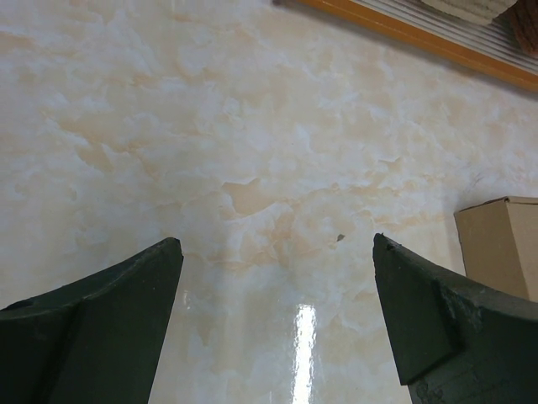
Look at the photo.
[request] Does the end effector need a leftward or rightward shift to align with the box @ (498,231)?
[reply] right
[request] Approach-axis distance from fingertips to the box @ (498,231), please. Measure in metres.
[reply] 0.081 meters
